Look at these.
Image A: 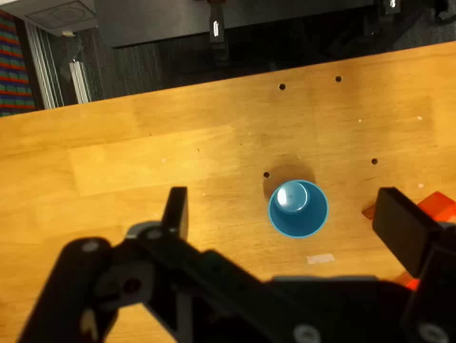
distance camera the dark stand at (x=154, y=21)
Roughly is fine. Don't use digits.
sixty-five centimetres
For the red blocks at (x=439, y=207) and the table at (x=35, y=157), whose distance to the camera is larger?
the table
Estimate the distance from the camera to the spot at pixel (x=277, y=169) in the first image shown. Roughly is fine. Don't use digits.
fifty-four centimetres
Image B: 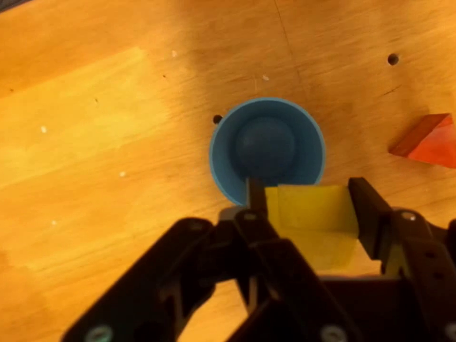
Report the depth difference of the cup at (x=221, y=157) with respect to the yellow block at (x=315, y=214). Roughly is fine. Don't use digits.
thirteen centimetres
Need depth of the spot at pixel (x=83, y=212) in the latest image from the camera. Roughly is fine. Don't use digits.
thirty-six centimetres
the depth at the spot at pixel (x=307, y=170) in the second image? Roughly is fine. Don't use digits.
twenty-seven centimetres
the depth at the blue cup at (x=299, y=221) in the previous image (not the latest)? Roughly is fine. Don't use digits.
fifty-two centimetres
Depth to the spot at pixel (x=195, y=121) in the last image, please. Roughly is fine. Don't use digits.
thirty-three centimetres
